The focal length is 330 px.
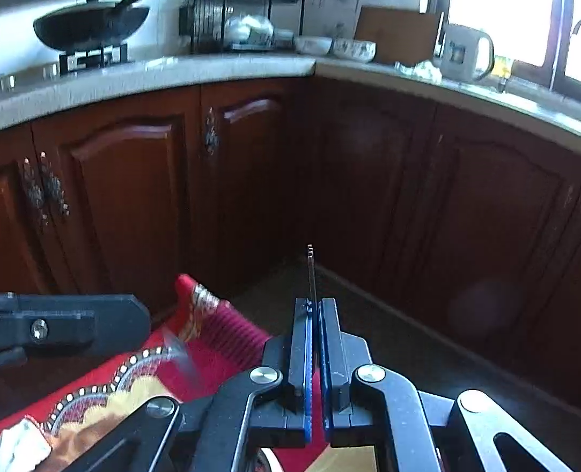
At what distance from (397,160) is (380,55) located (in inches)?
27.25

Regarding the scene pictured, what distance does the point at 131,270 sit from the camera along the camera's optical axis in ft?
2.537

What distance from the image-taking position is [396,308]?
1066 mm

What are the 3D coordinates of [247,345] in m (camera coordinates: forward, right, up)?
(0.345, -0.048, -0.119)

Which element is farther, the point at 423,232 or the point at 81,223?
the point at 423,232

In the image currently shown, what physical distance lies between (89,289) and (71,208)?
0.214 metres

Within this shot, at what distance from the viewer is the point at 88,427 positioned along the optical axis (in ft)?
0.908

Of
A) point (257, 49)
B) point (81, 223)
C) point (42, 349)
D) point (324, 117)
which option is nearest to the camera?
point (42, 349)

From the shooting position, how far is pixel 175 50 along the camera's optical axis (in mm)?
1081

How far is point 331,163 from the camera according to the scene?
39.88 inches

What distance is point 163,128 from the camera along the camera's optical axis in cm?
67.9

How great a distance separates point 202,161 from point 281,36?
731 millimetres

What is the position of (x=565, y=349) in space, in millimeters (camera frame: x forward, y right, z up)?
(650, 766, -332)

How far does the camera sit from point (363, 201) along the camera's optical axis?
989mm

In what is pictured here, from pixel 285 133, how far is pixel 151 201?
46.8 cm

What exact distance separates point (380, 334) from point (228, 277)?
535mm

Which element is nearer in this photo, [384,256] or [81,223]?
[81,223]

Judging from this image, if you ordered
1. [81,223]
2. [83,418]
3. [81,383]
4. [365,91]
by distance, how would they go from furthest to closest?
[365,91] → [81,223] → [81,383] → [83,418]

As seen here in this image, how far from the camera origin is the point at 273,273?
48.86 inches

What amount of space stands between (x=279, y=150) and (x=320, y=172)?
0.506 feet

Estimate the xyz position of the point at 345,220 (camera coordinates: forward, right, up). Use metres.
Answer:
(1.070, 0.178, 0.049)

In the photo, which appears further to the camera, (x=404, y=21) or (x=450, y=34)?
(x=404, y=21)

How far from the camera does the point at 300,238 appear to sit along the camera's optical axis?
1257 mm
